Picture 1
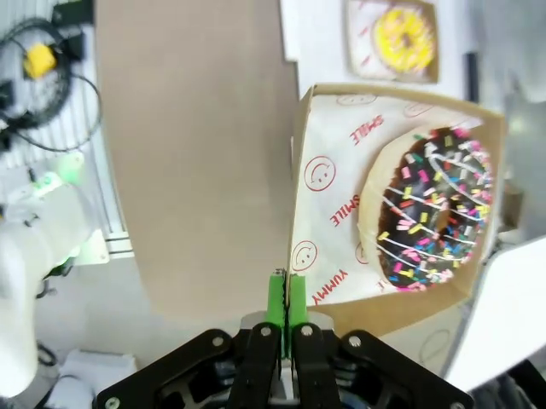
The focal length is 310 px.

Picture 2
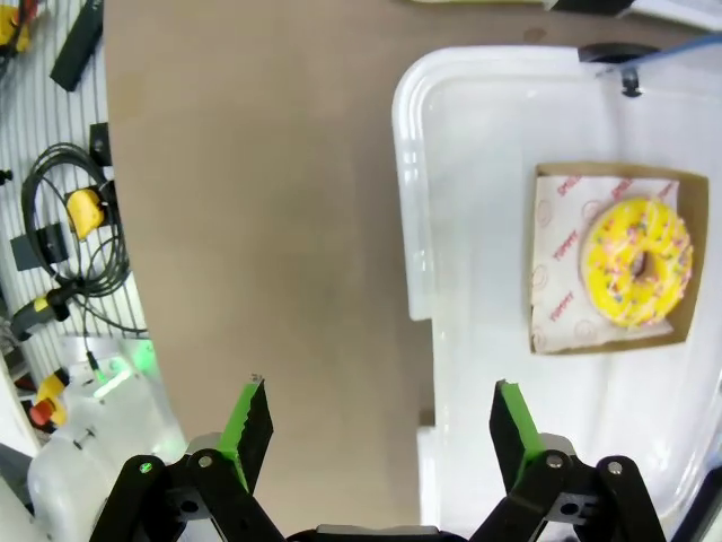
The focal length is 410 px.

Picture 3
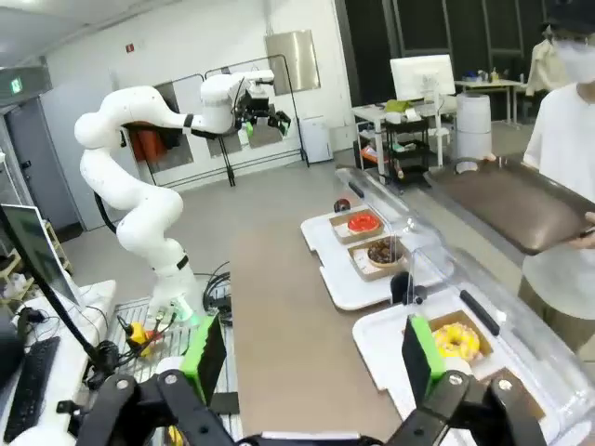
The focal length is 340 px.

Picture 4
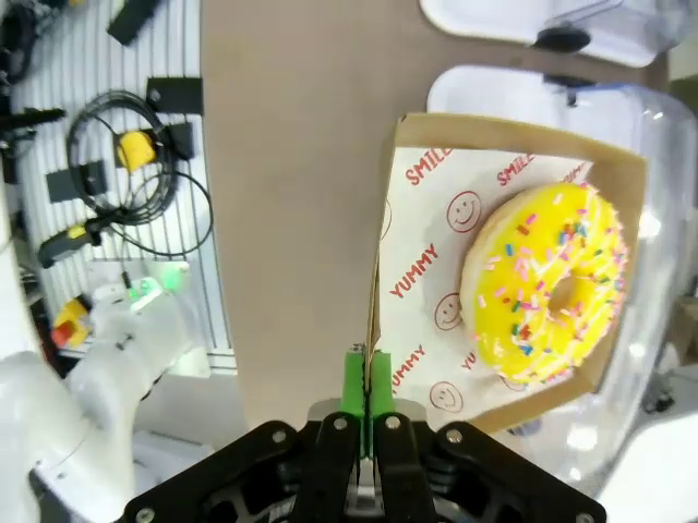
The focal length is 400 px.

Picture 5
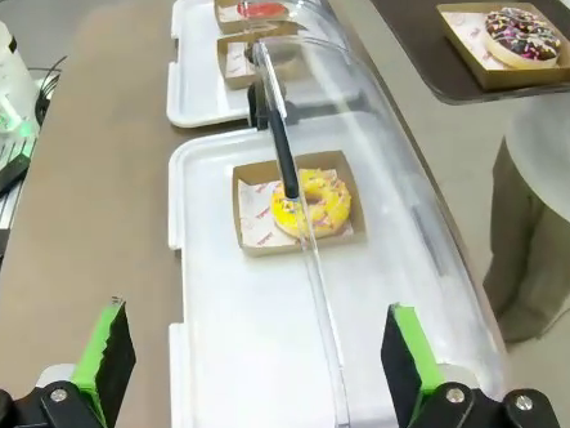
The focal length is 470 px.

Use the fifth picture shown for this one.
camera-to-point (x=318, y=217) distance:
53.3 cm
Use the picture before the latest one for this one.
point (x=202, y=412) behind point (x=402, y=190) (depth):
161.0 cm
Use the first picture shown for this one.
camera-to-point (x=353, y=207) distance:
15.8 cm
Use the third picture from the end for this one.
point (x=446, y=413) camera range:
7.5 cm
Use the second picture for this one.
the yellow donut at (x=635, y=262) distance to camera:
24.8 cm
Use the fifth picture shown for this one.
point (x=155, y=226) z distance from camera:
58.8 cm
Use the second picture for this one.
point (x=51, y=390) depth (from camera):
56.7 cm
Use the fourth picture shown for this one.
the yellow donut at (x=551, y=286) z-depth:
14.0 cm
